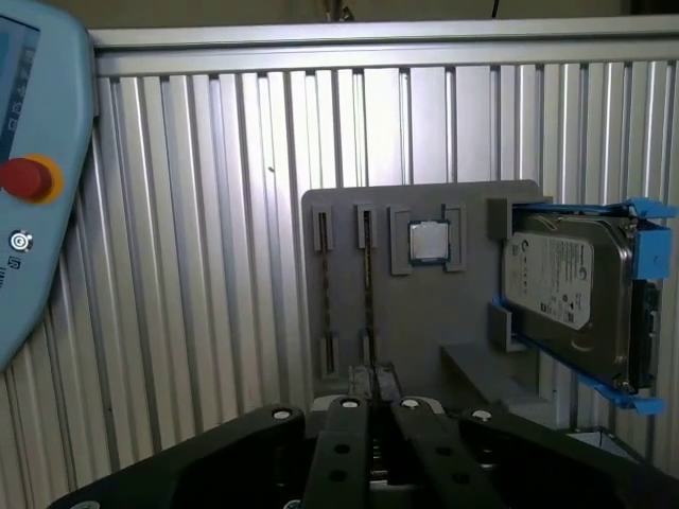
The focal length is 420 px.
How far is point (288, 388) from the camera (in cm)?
38.2
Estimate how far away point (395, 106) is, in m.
0.35
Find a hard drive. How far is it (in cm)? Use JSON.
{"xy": [578, 294], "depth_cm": 26.5}
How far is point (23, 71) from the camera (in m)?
0.30
